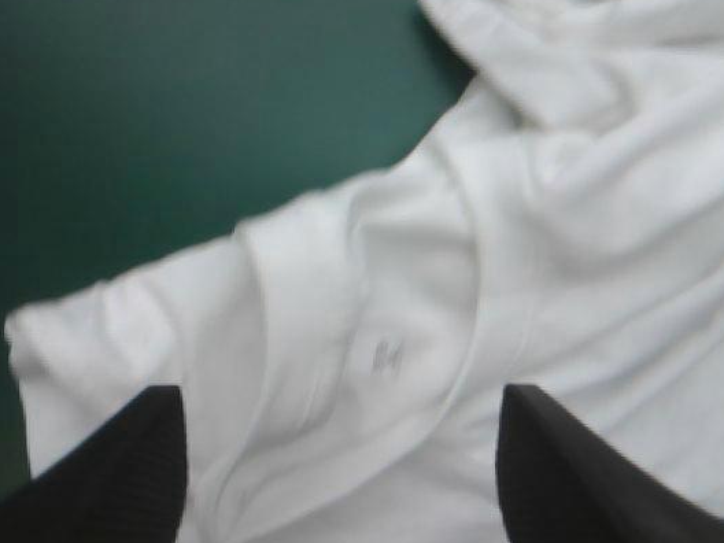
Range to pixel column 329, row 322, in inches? Approx. 9.8in.
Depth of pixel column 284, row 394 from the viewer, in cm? Approx. 24.7cm.
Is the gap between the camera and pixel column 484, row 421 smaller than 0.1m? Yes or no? No.
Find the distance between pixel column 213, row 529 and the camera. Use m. Approx. 0.244m.
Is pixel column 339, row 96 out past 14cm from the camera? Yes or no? Yes.
